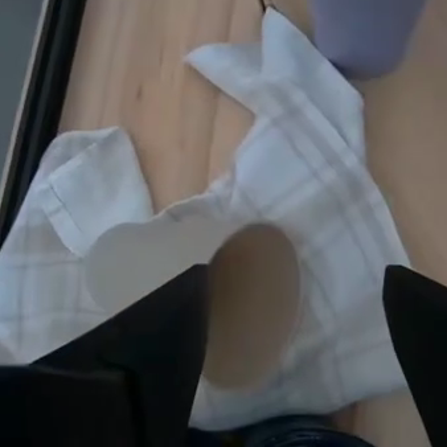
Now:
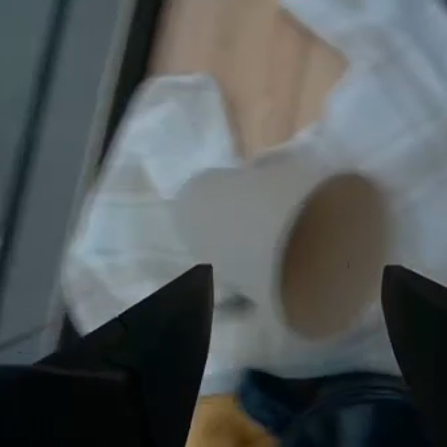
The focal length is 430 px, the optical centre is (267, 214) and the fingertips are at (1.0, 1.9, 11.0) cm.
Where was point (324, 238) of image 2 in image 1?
[238, 289]
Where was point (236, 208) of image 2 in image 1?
[149, 264]
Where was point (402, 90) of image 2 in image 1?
[304, 142]
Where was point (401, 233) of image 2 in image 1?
[311, 278]
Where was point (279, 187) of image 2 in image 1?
[195, 237]
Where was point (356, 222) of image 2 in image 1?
[268, 270]
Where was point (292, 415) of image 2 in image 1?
out of view
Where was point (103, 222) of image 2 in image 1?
[9, 287]
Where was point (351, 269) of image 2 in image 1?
[266, 316]
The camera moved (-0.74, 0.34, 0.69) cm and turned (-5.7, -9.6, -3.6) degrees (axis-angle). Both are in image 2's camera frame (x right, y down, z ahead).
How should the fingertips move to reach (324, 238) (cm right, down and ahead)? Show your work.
Same point in image 1: (238, 289)
Lens distortion: small
Corrected for the turn = (238, 289) rotated by (5.7, 9.6, 3.6) degrees = (307, 246)
Disparity in x = 307 - 324 = -17 px
Pixels from centre = 307 - 267 = 40 px
Depth = (focal length · move right - pixels from centre · move ahead) / disparity = (430 · (-0.74) - 40 · 0.69) / (-17) = (-318.2 - 27.6) / (-17) = -345.8 / (-17) = 20.3 cm
Right of the camera = (x - centre x) · depth / focal length = (324 - 267) · 20.3 / 430 = 2.7 cm
Down from the camera = (y - centre y) · depth / focal length = (238 - 214) · 20.3 / 430 = 1.1 cm
Offset = (right, down, depth) - fingertips = (2.7, 1.1, 20.3) - (1.0, 1.9, 11.0) = (1.7, -0.8, 9.3) cm
Between the fingers? no
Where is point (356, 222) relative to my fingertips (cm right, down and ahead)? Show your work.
Same point in image 1: (268, 270)
Lens distortion: small
Corrected for the turn = (268, 270) rotated by (5.7, 9.6, 3.6) degrees = (338, 230)
Disparity in x = 338 - 356 = -18 px
Pixels from centre = 338 - 267 = 71 px
Depth = (focal length · move right - pixels from centre · move ahead) / disparity = (430 · (-0.74) - 71 · 0.69) / (-18) = (-318.2 - 48.99) / (-18) = -367.19 / (-18) = 20.4 cm
Right of the camera = (x - centre x) · depth / focal length = (356 - 267) · 20.4 / 430 = 4.2 cm
Down from the camera = (y - centre y) · depth / focal length = (222 - 214) · 20.4 / 430 = 0.4 cm
Offset = (right, down, depth) - fingertips = (4.2, 0.4, 20.4) - (1.0, 1.9, 11.0) = (3.2, -1.5, 9.4) cm
Between the fingers? no
